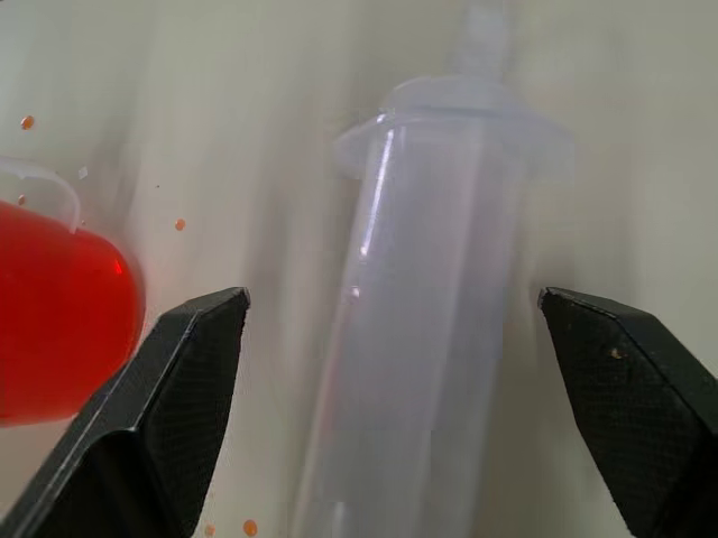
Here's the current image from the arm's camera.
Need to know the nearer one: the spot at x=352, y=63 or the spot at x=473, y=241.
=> the spot at x=473, y=241
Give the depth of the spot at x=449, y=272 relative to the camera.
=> 9.0cm
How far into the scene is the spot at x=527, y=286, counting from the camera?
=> 10.5cm
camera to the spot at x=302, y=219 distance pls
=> 13.2cm
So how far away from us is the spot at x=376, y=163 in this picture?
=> 10.0cm
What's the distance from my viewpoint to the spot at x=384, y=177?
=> 9.8cm
